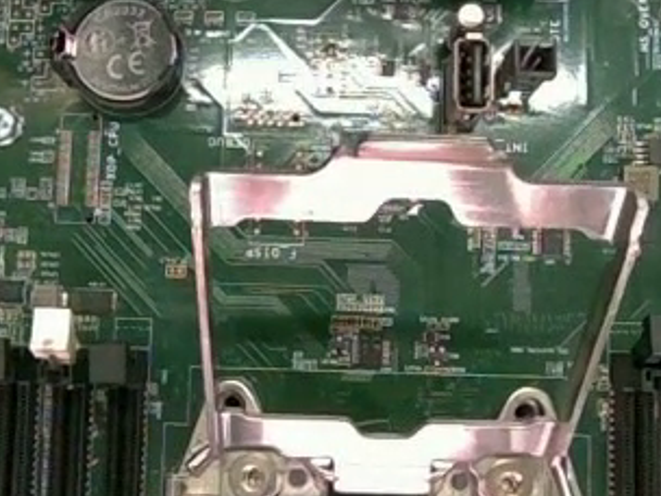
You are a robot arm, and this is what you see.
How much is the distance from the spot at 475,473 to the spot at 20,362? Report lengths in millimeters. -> 84
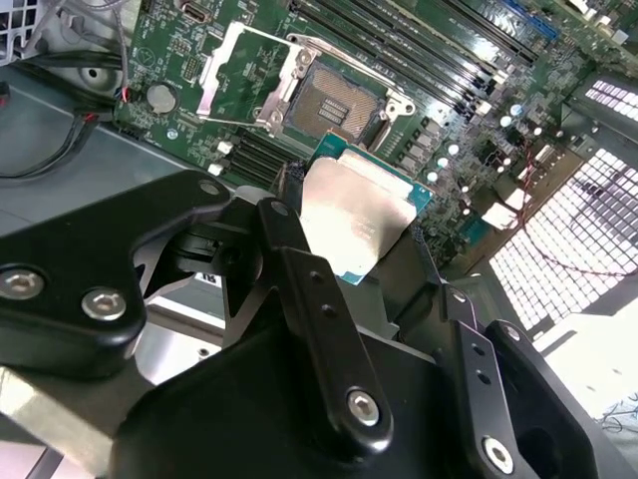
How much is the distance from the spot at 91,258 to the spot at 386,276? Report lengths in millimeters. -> 111
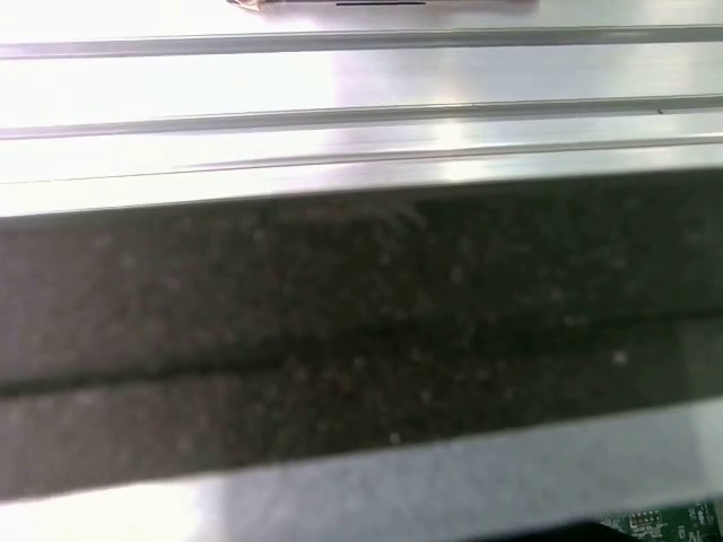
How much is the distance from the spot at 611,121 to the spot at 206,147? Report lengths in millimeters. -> 200
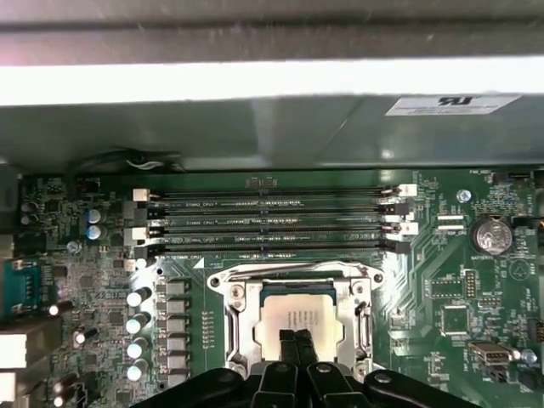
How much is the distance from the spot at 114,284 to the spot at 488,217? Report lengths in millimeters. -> 220
